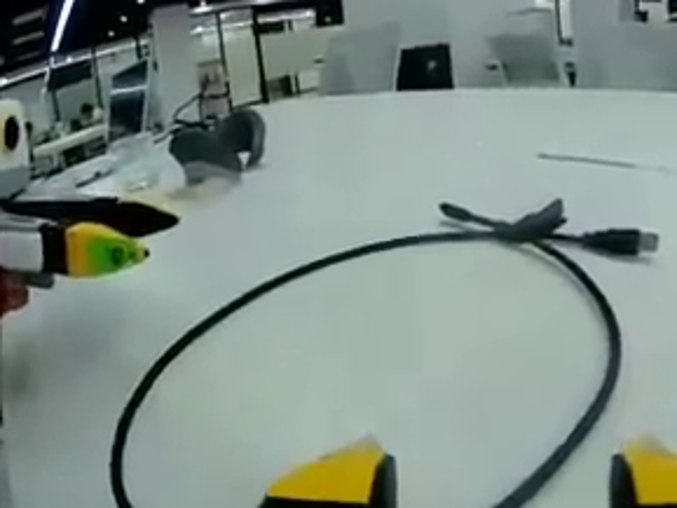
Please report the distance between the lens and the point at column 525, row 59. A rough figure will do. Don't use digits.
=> Two thousand four hundred sixteen millimetres.
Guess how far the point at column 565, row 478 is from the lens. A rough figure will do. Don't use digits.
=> One hundred forty-eight millimetres.
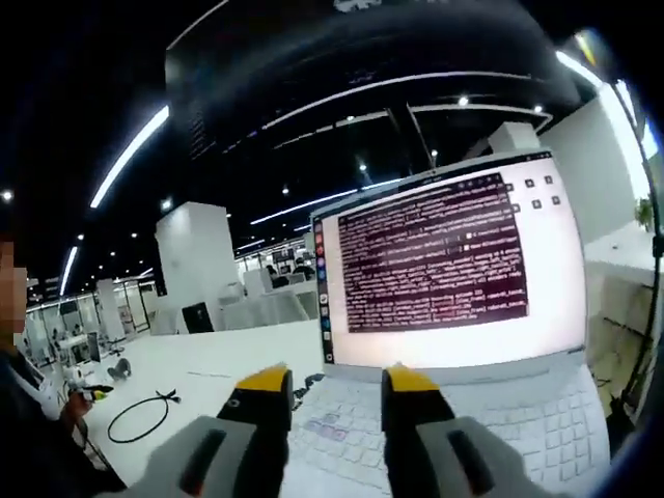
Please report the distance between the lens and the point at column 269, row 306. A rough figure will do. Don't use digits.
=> One thousand four hundred thirteen millimetres.
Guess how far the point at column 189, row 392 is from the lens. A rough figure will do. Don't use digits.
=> Five hundred eight millimetres.
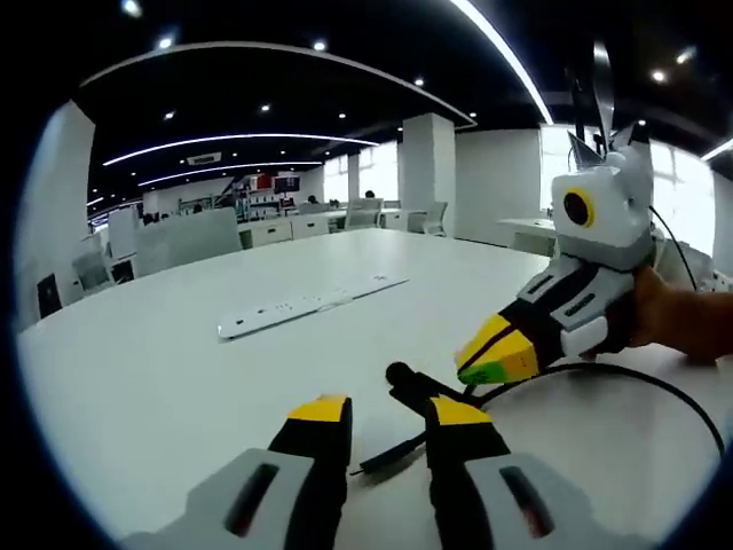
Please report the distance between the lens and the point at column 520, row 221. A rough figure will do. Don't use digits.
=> One thousand nine hundred fifty-three millimetres.
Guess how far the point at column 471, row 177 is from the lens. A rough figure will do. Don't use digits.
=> Four thousand seven hundred twenty-nine millimetres.
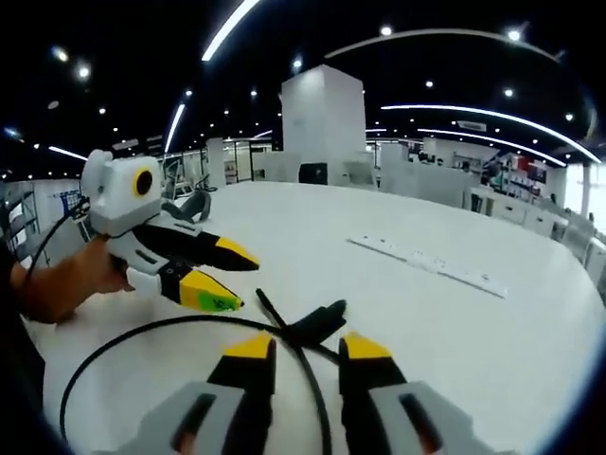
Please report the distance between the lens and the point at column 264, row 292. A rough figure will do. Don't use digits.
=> Two hundred thirty-six millimetres.
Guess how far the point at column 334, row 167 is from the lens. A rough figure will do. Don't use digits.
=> Two thousand seven hundred thirteen millimetres.
